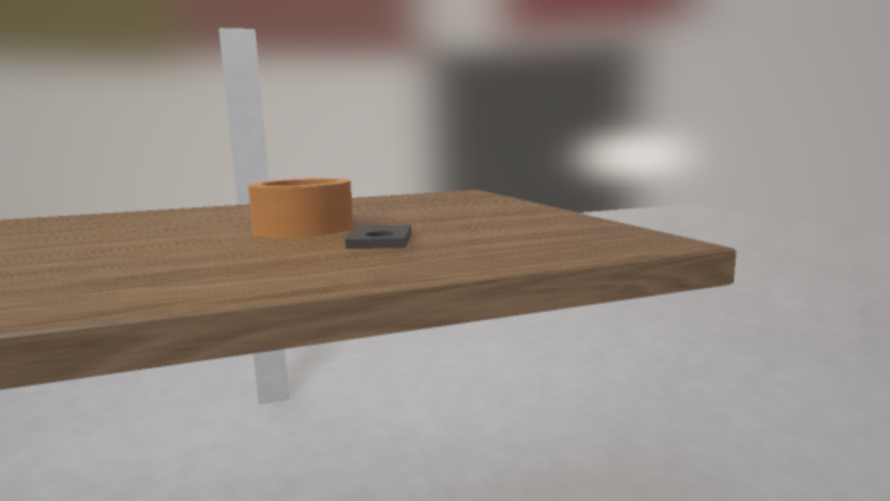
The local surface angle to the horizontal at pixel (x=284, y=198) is 90 deg.
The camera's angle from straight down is 78 deg.
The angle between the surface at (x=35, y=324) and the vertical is 88 deg.
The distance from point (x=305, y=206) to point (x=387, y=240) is 11 cm.
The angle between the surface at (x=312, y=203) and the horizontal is 90 deg.
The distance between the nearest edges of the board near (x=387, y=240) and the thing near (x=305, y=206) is 3 cm.
